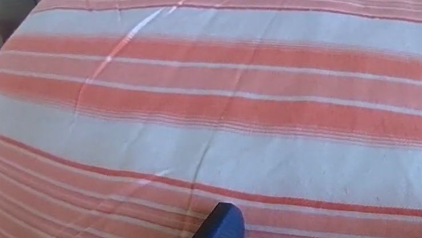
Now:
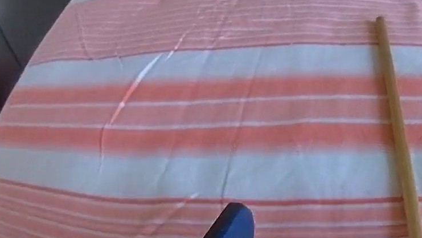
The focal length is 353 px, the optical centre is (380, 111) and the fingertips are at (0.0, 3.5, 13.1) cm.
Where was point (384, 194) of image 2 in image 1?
[397, 204]
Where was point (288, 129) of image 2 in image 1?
[289, 107]
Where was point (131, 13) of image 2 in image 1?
out of view
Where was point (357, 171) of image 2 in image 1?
[368, 170]
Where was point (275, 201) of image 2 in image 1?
[260, 196]
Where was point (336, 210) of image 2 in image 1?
[333, 217]
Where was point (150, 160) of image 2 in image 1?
[124, 124]
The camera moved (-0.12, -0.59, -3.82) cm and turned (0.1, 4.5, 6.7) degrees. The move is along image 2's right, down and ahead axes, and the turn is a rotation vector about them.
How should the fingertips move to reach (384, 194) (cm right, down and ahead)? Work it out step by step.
Same point in image 1: (397, 204)
Lens distortion: small
Without the rotation = (397, 204) rotated by (-0.1, -4.5, -6.7) degrees = (380, 203)
Parallax in y = 203 - 194 = 9 px, too small to triangulate
Depth by eye ≈ 16.1 cm
Right of the camera = (x - centre x) · depth / focal length = (384 - 380) · 16.1 / 353 = 0.2 cm
Down from the camera = (y - centre y) · depth / focal length = (194 - 111) · 16.1 / 353 = 3.8 cm
From the fingertips = (right, down, depth) - fingertips = (0.2, 3.8, 16.1) - (0.0, 3.5, 13.1) = (0.2, 0.3, 3.0) cm
Would the fingertips close on that exact spot? no
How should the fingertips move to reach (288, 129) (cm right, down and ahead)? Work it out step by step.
Same point in image 1: (289, 107)
Lens distortion: small
Without the rotation = (289, 107) rotated by (-0.1, -4.5, -6.7) degrees = (259, 120)
Parallax in x = 259 - 288 = -29 px
Pixels from centre = 259 - 380 = -121 px
Depth = (focal length · move right - pixels from centre · move ahead) / parallax = (353 · (-0.12) - (-121) · (-3.82)) / (-29) = (-42.36 - 462.22) / (-29) = -504.58 / (-29) = 17.4 cm
Right of the camera = (x - centre x) · depth / focal length = (288 - 380) · 17.4 / 353 = -4.5 cm
Down from the camera = (y - centre y) · depth / focal length = (129 - 111) · 17.4 / 353 = 0.9 cm
From the fingertips = (right, down, depth) - fingertips = (-4.5, 0.9, 17.4) - (0.0, 3.5, 13.1) = (-4.5, -2.6, 4.3) cm
Would the fingertips close on that exact spot? no
